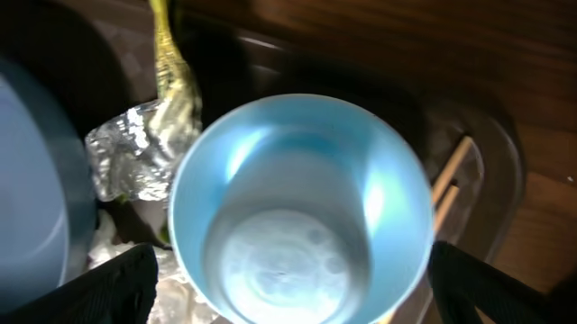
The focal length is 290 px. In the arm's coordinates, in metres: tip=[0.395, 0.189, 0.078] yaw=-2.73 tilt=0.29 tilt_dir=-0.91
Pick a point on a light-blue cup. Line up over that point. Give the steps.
Light-blue cup: at (301, 216)
Where the gripper would land: (285, 268)
Gap right in the picture ≈ 0.005 m
Gap up in the picture ≈ 0.019 m
Picture right, in the arm's axes = (cos(yaw), sin(yaw)) = (cos(-2.73), sin(-2.73)) = (-0.916, -0.400)
Picture up, in the arm's axes = (-sin(yaw), cos(yaw)) = (0.400, -0.916)
Move = gap right × picture right + gap up × picture up = 0.005 × (-0.916, -0.400) + 0.019 × (0.400, -0.916) = (0.003, -0.019) m
Goal = tip + move = (0.395, 0.189) + (0.003, -0.019) = (0.398, 0.170) m
Length of the move = √(0.003² + (-0.019)²) = 0.019 m
Lined up to begin with (within 0.02 m)? 0.019 < 0.02, so yes
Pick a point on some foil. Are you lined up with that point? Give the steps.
Foil: at (139, 144)
Where the gripper would land: (285, 268)
Gap right in the picture ≈ -0.095 m
Gap up in the picture ≈ 0.033 m
Picture right, in the arm's axes = (cos(yaw), sin(yaw)) = (cos(-2.73), sin(-2.73)) = (-0.916, -0.400)
Picture up, in the arm's axes = (-sin(yaw), cos(yaw)) = (0.400, -0.916)
Move = gap right × picture right + gap up × picture up = -0.095 × (-0.916, -0.400) + 0.033 × (0.400, -0.916) = (0.100, 0.008) m
Goal = tip + move = (0.395, 0.189) + (0.100, 0.008) = (0.495, 0.197) m
Length of the move = √(0.100² + 0.008²) = 0.100 m
Lined up (within 0.02 m)? 0.100 ≥ 0.02, so no
